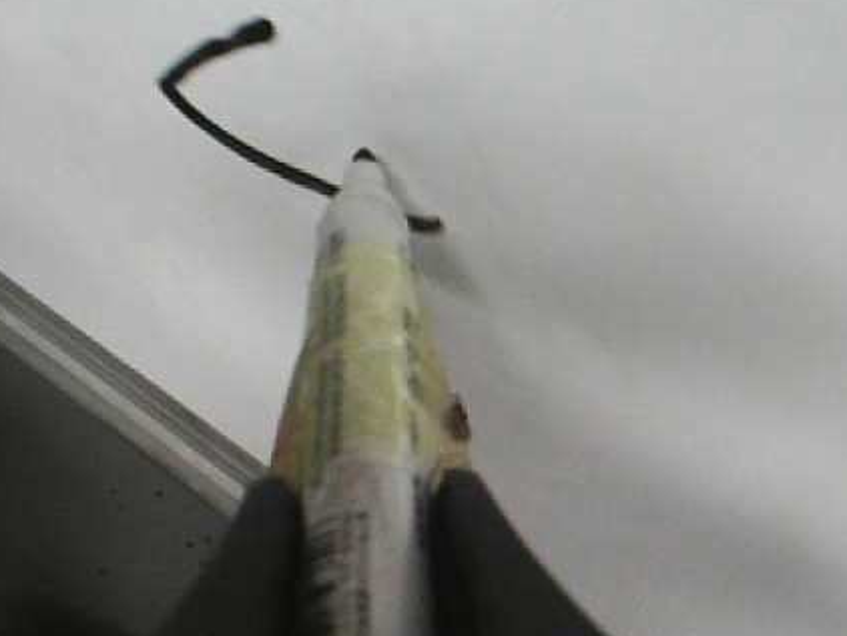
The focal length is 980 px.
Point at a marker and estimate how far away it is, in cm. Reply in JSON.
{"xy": [370, 426], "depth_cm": 11.4}
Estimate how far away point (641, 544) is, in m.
0.189
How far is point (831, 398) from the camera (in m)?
0.158
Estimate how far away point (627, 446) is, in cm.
18.2
